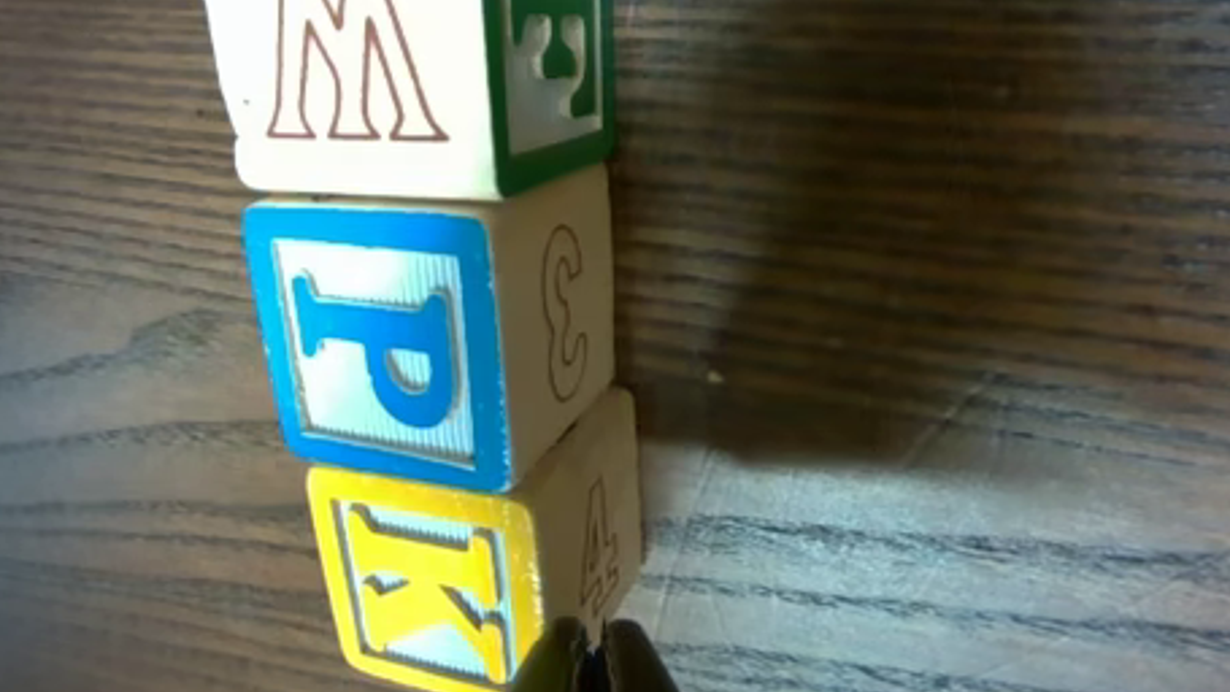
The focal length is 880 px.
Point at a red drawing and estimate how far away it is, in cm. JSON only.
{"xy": [336, 47], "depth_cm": 8.0}
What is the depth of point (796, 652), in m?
0.12
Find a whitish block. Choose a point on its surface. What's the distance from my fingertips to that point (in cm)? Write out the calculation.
Where the fingertips would meet: at (588, 666), depth ≈ 9.5 cm
Whitish block: at (439, 306), depth ≈ 8.6 cm
Ahead = object depth - fingertip depth = 8.6 - 9.5 = -0.9 cm
Right of the fingertips ≈ -1.5 cm
Down from the fingertips ≈ -3.9 cm
Straight-line distance = √(ahead² + right² + down²) = √((-0.9)² + (-1.5)² + (-3.9)²) = 4.3 cm
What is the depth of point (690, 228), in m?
0.10
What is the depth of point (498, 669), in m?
0.10
